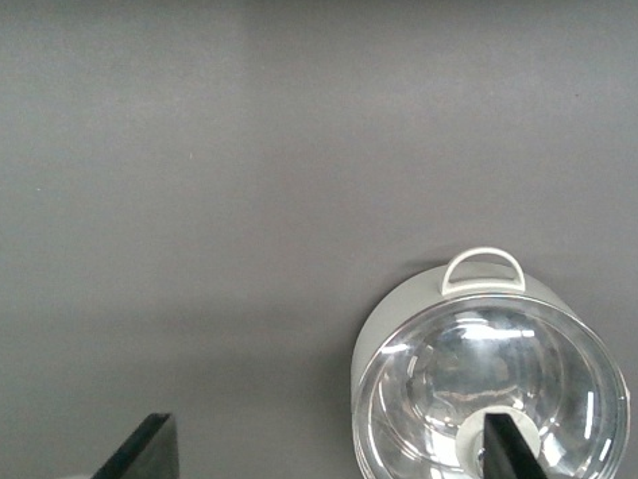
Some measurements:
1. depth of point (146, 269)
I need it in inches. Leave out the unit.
22.9
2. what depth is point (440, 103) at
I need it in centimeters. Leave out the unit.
52.7
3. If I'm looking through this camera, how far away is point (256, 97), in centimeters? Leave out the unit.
54.2
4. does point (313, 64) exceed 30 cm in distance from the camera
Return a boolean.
true
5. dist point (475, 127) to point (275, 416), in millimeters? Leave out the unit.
386
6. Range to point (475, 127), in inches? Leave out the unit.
20.8
